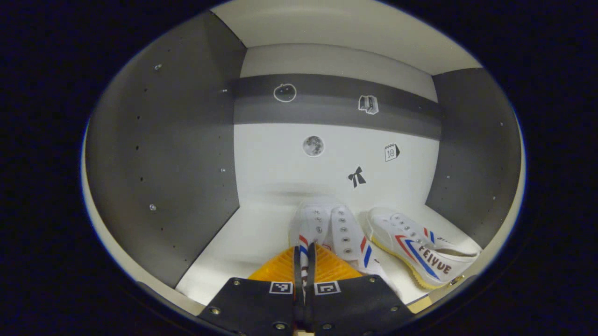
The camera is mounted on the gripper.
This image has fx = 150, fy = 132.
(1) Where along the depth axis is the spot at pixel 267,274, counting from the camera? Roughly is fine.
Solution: 8 cm
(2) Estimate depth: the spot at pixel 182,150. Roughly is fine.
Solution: 14 cm
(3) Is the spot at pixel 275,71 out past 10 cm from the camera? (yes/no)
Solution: yes
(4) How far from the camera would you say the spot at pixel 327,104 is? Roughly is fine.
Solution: 26 cm
